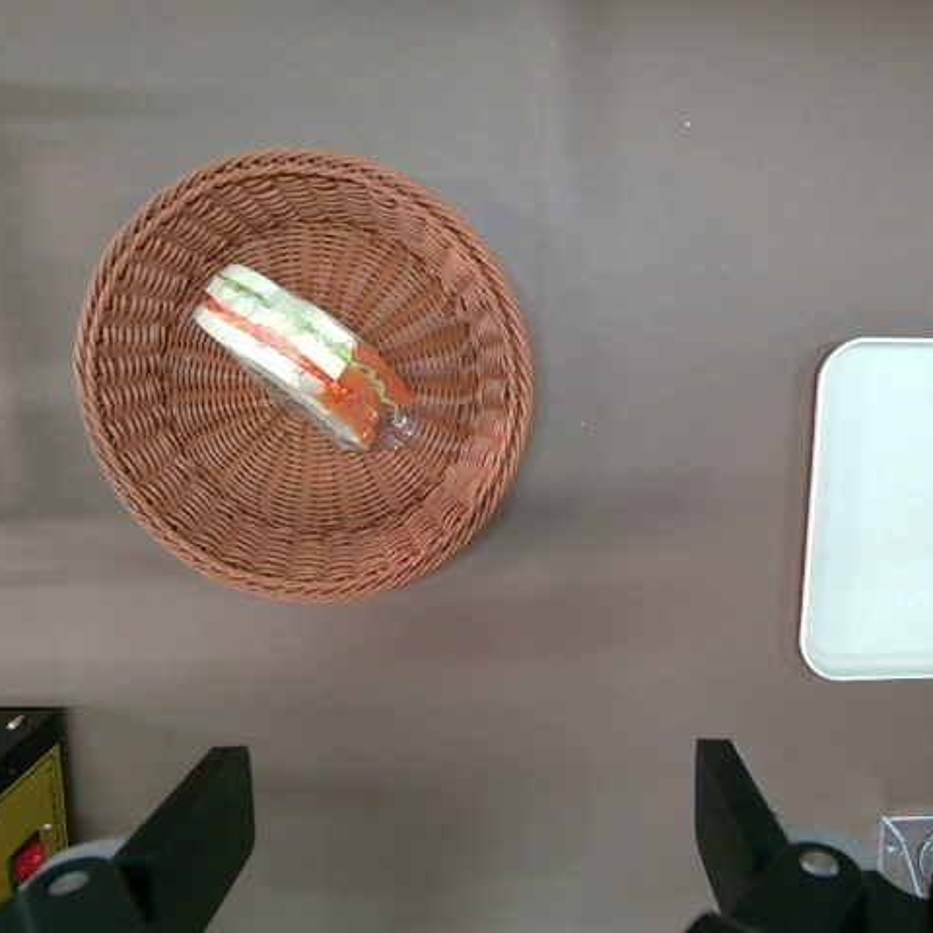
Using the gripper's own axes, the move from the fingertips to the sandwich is 0.114m left, 0.077m up and 0.286m forward.
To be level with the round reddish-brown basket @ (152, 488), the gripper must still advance 0.352m.
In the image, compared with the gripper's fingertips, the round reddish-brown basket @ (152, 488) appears higher.
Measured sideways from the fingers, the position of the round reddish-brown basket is 0.240m left.
